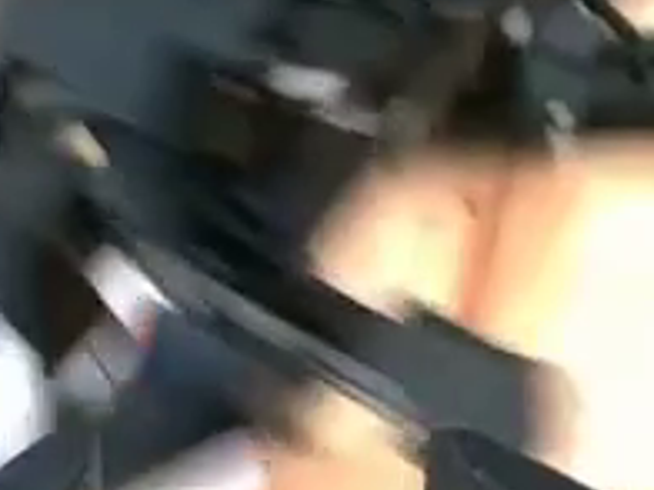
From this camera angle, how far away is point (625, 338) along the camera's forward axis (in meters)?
0.480

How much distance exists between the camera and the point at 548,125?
0.582m

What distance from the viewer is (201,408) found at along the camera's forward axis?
9.48 inches

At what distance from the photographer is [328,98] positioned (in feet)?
0.749

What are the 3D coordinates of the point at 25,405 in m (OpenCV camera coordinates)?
(-0.070, 0.037, 0.243)

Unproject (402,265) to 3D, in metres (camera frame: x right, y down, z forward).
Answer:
(0.034, 0.010, 0.538)

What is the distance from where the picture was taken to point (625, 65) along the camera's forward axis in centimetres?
59.7

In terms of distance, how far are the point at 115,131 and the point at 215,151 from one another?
0.022m

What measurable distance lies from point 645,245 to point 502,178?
8.6 cm

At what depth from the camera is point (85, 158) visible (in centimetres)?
23.4

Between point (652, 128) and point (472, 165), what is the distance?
91 millimetres

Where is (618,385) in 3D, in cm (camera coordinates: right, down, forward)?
(11.7, 5.8, 45.9)

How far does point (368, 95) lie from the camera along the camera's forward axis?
0.765 ft

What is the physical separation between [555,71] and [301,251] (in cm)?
38.9

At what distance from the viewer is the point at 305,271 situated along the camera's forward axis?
23.2 cm

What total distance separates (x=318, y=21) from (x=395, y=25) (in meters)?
0.017

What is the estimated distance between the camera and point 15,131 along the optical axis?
9.28 inches
